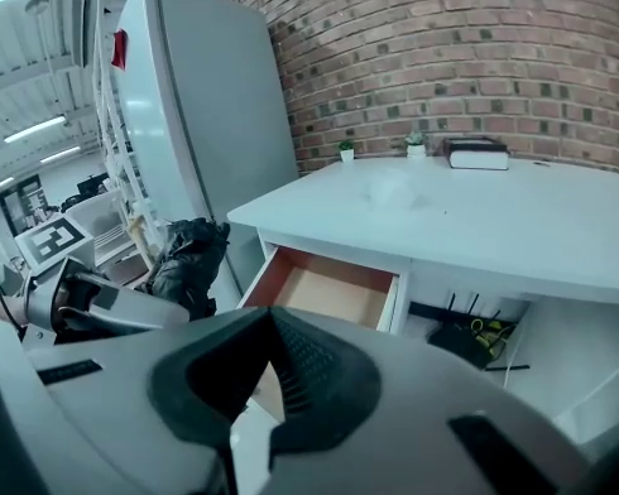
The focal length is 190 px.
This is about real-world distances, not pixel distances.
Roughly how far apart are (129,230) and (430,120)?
1.397 m

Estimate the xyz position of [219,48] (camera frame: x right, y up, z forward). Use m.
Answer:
(-0.269, 0.647, 0.377)

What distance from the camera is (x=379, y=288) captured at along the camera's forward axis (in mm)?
438

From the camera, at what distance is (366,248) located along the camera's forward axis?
0.229m

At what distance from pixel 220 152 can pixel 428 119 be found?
721 mm

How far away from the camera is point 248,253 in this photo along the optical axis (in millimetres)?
676

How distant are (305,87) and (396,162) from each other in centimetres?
52.2

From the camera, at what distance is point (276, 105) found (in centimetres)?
66.1

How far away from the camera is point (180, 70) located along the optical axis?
309 millimetres

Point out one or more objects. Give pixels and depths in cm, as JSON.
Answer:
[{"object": "umbrella", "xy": [183, 255], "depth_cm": 19.1}, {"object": "drawer", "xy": [330, 292], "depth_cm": 48.8}]

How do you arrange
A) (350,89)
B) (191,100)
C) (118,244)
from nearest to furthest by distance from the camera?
(191,100)
(350,89)
(118,244)

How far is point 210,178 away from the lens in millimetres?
492

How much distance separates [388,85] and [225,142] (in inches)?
24.36

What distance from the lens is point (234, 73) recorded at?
1.498 feet

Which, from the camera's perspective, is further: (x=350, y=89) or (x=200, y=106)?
(x=350, y=89)

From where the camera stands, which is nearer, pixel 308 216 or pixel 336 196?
pixel 308 216

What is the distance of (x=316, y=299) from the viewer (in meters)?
0.486

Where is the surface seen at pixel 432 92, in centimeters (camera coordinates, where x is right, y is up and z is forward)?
(44.6, 49.4, 48.4)
